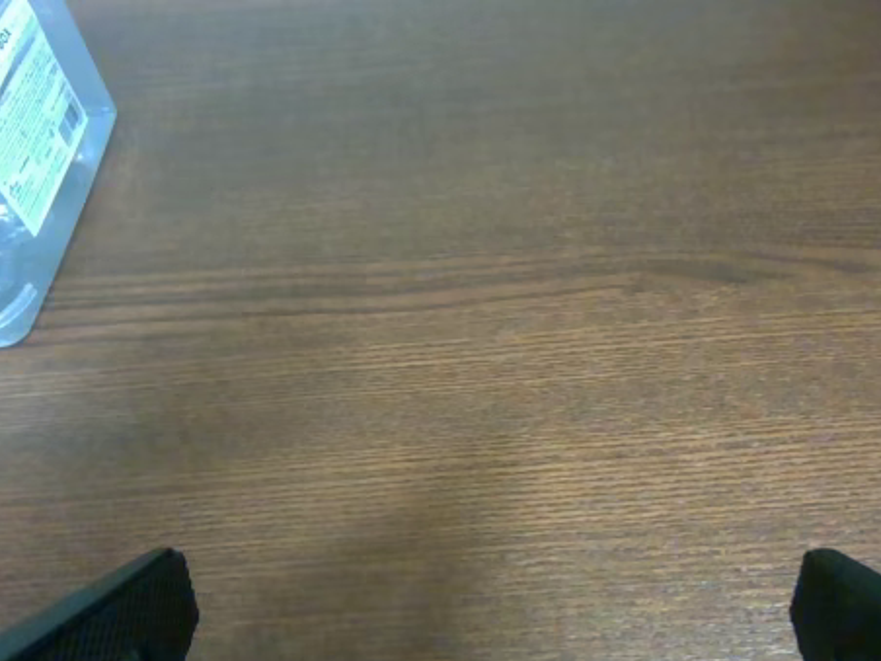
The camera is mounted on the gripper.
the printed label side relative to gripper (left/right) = left
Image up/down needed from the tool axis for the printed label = up
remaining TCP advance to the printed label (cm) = 18.3
